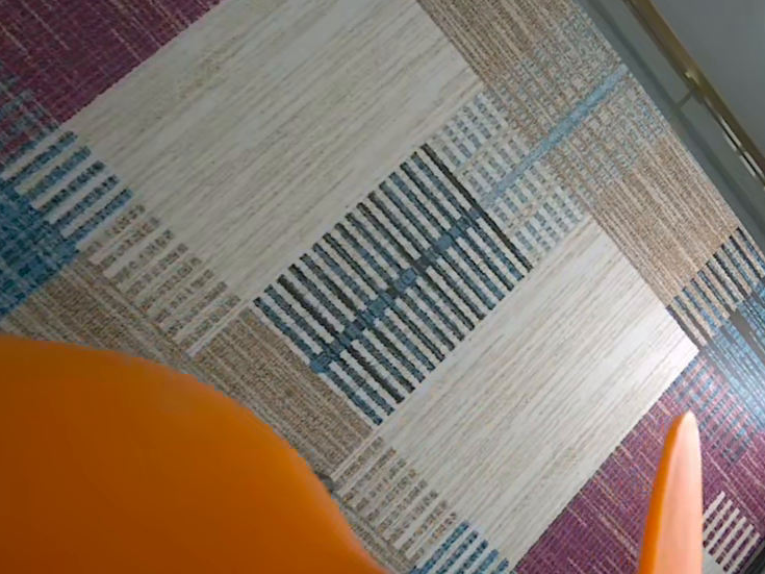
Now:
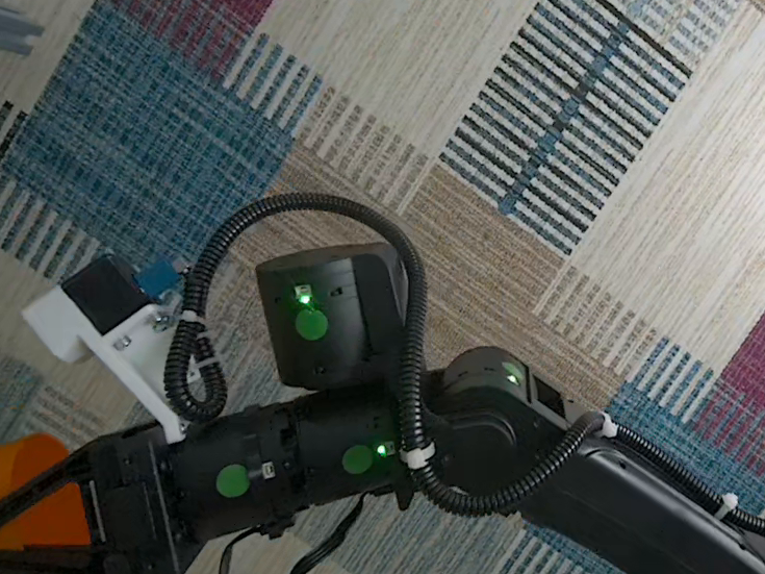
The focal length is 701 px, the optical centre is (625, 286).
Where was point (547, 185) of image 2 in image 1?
[369, 350]
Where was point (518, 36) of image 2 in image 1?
[367, 199]
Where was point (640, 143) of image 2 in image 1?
[472, 324]
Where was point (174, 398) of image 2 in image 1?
moved
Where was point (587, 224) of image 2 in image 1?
[404, 395]
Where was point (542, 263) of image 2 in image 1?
[347, 429]
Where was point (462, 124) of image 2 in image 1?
[288, 272]
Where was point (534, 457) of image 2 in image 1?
moved
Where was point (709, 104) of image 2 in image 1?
[543, 300]
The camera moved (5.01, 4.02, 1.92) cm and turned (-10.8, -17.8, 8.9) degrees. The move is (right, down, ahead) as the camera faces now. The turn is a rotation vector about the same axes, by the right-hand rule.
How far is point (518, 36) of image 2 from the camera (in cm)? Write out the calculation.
In image 1: (367, 199)
Lens distortion: small, but non-square pixels can throw off triangulation
Depth ≈ 68.3 cm
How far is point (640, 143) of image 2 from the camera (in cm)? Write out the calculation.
In image 1: (472, 324)
Lens distortion: small, but non-square pixels can throw off triangulation
Depth ≈ 70.8 cm
